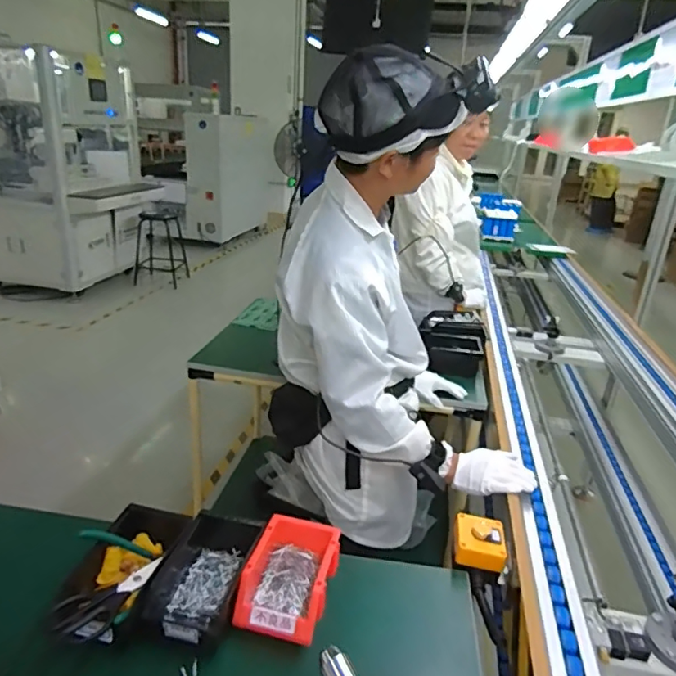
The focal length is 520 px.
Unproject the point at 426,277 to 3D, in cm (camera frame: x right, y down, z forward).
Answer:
(33.9, -23.3, 198.0)

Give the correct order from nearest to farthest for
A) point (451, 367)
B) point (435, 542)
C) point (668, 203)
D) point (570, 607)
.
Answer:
point (570, 607), point (451, 367), point (435, 542), point (668, 203)

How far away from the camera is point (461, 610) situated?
0.758 m

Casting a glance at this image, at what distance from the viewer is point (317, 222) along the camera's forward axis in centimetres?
99.4

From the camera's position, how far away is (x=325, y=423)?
3.639ft

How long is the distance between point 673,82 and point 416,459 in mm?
2234

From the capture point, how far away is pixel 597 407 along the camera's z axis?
7.883 feet

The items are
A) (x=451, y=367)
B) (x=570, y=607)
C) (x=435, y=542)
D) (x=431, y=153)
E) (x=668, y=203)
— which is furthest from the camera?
(x=668, y=203)

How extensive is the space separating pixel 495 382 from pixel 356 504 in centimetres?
58.1

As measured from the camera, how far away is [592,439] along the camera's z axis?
7.841 ft

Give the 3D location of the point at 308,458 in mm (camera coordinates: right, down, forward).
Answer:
(-64, 264, 1135)

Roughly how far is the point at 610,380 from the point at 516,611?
71.18 inches

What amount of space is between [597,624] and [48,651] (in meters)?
0.821

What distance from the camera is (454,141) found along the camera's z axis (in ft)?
6.432

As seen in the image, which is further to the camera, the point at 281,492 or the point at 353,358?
the point at 281,492

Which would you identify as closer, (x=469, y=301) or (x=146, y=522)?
(x=146, y=522)

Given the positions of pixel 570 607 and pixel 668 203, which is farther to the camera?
pixel 668 203

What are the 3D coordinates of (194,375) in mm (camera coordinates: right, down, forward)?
(-411, 107, 1484)

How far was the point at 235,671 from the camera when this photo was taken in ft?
2.094

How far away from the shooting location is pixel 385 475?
112.0cm

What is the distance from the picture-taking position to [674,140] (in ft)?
6.270

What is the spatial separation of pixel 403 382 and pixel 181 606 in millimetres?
645

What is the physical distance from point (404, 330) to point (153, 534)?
0.589m
